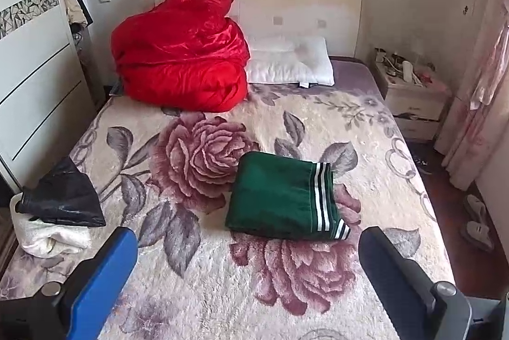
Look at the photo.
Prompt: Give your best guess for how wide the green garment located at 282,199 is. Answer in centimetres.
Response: 34.9 cm

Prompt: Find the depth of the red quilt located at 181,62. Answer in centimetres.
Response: 122.3 cm

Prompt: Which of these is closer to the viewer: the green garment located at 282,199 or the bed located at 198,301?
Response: the bed

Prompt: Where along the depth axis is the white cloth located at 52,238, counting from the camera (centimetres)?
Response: 79.1 cm

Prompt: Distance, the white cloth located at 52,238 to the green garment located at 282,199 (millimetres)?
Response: 802 mm

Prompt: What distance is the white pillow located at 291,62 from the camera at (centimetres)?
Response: 142.2 cm

